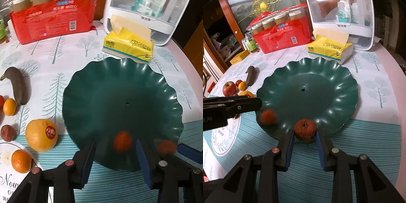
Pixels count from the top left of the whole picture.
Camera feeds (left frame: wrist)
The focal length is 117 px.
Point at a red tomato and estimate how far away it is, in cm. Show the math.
Pixel: (122, 141)
Edges: (120, 131), (124, 151)
Apparent size = √((124 - 120)² + (151 - 131)²) = 20 px
Physical size ≈ 3.5 cm
Depth = focal length × physical size / apparent size = 117 × 3.5 / 20 = 20.5 cm
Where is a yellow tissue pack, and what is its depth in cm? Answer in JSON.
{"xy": [128, 43], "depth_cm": 25.8}
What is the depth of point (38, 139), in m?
0.134
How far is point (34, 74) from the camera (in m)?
0.227
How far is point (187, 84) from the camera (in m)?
0.313
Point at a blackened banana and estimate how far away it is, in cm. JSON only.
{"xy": [18, 86], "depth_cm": 17.8}
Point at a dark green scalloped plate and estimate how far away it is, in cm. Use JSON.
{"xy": [125, 89], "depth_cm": 24.3}
